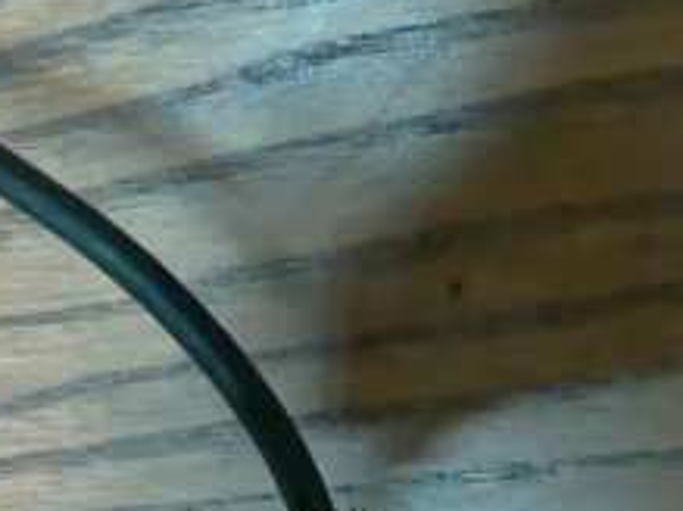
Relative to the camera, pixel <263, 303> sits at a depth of 11 centimeters.
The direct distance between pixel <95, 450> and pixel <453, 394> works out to 4 centimeters.
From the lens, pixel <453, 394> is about 11 centimeters away.
